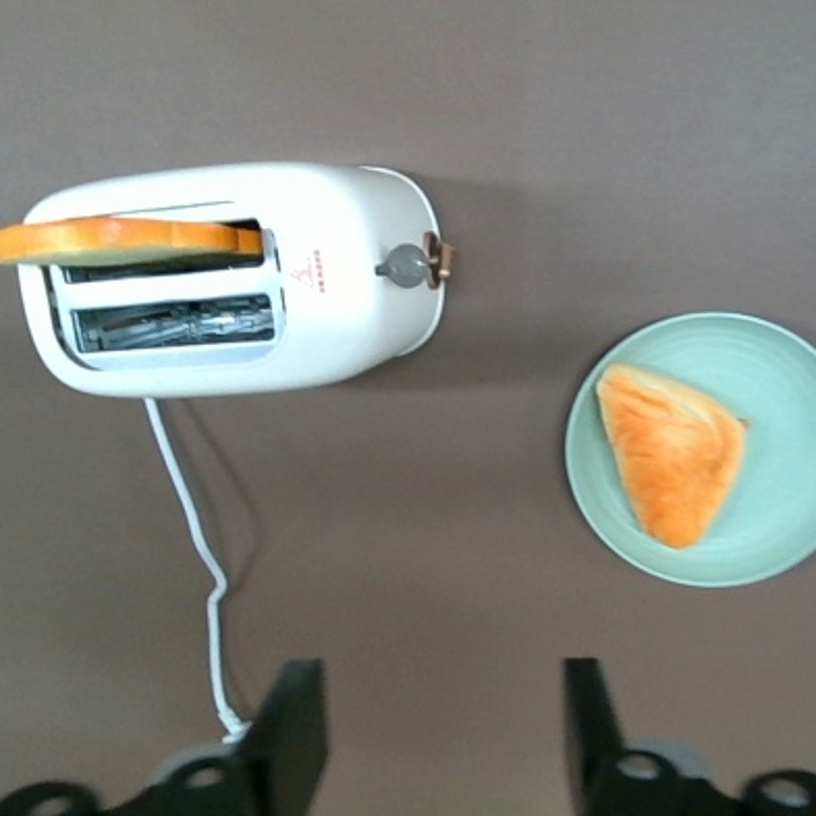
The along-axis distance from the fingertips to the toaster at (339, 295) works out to 29 centimeters.
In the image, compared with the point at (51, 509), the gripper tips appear lower.
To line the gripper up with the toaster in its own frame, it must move 7 centimeters up.
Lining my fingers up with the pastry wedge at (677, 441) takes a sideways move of 13 centimeters to the right.
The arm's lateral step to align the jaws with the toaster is 8 centimeters to the left.
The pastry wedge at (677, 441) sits 53 centimeters from the camera.
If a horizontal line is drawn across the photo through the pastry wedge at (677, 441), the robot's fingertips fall below it.
